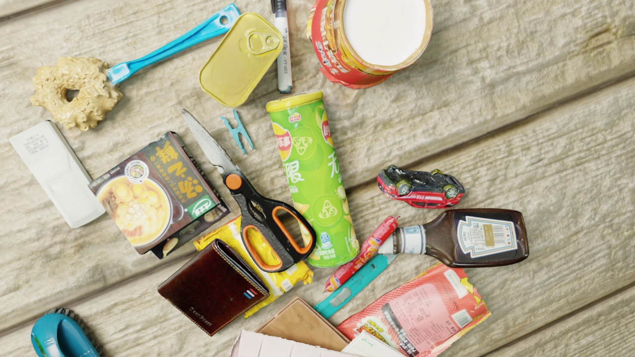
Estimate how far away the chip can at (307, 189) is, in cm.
57.1
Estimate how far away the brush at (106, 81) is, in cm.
52.7
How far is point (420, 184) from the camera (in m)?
0.591
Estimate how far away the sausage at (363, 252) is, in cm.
60.6
